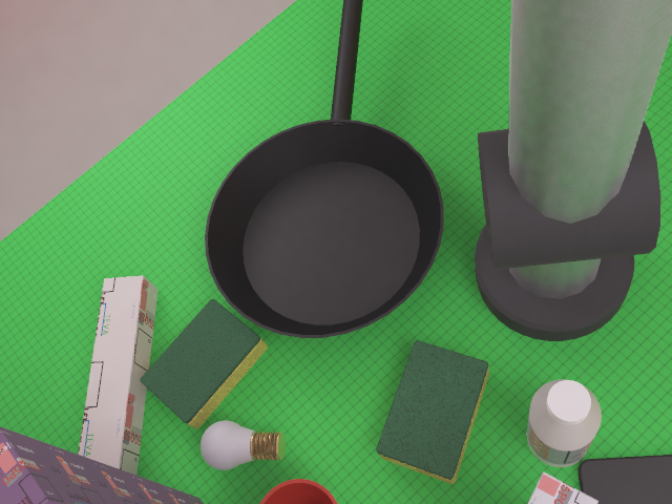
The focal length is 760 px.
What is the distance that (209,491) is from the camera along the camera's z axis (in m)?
0.698

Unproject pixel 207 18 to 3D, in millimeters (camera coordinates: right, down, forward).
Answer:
(-318, -578, 1872)

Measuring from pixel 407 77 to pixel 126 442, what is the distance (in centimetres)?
48.7

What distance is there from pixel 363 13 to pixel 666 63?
343 mm

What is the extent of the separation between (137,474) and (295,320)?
0.209 metres

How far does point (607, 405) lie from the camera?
0.660 metres

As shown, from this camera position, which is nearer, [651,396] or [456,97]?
[651,396]

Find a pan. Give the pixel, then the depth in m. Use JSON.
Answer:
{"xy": [326, 218], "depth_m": 0.790}

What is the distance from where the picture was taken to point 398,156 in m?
0.775

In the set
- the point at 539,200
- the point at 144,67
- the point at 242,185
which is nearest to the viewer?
the point at 539,200

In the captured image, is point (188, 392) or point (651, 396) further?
point (188, 392)

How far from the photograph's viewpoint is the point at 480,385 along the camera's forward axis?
65.7cm

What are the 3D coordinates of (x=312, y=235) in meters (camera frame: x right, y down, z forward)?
(-0.025, -0.017, 0.785)

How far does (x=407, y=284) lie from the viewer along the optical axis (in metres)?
0.726

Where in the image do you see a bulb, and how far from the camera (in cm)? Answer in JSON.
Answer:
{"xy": [239, 445], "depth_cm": 67.2}

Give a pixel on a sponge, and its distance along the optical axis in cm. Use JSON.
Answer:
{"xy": [434, 411], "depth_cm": 65.6}

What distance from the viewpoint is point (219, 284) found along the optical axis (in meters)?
0.737

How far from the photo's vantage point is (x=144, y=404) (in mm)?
745

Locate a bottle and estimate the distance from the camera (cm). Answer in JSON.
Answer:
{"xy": [562, 422], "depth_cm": 54.6}

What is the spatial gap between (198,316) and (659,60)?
0.490 m

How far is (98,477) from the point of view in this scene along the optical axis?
19.53 inches
